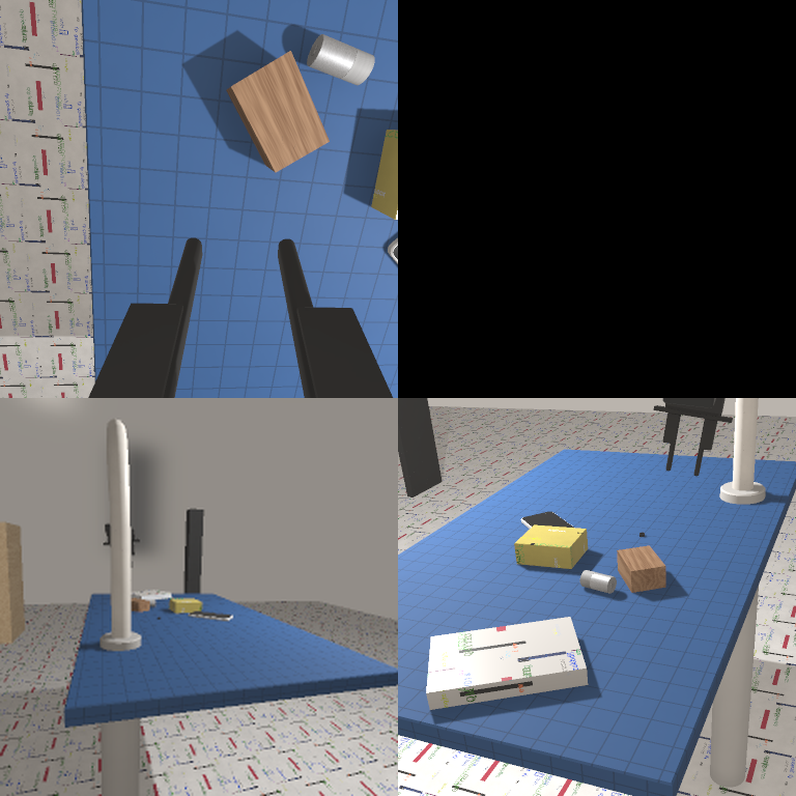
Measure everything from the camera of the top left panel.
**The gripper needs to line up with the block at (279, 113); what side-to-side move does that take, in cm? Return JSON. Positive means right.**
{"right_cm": 3.1}

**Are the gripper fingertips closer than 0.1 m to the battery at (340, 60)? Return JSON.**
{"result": false}

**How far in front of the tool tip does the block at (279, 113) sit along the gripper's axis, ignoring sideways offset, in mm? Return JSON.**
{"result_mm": 132}

